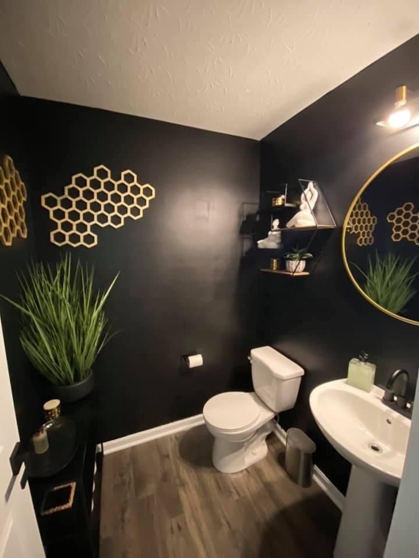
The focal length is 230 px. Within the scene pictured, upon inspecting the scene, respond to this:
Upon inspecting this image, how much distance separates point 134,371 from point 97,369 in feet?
0.85

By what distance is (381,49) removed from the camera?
3.39 feet

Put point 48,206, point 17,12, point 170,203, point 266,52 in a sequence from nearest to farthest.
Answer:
point 17,12 < point 266,52 < point 48,206 < point 170,203

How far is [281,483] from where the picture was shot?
1.54 meters

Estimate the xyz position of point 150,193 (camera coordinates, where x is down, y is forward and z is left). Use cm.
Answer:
(-61, 163, 42)

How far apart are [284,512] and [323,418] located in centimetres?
84

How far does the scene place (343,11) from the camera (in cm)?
86

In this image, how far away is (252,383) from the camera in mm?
1998

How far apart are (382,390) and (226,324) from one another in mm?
1138

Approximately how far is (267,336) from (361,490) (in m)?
1.09

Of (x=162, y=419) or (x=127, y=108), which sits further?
(x=162, y=419)

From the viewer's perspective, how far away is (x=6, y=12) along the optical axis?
852 mm

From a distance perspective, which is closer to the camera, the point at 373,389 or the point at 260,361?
the point at 373,389

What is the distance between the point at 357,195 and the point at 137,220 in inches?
53.4

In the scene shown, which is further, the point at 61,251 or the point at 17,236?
the point at 61,251

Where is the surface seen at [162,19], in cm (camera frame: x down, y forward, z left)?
(-100, 89, 18)

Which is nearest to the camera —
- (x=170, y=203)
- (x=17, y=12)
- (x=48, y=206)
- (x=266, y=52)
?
(x=17, y=12)

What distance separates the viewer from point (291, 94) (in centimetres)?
134

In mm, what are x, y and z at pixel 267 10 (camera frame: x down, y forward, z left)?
(-1002, 857, -218)

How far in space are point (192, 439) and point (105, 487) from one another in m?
0.66

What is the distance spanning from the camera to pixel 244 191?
6.30 feet

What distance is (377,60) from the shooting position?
1088 millimetres

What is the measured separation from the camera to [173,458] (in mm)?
1714
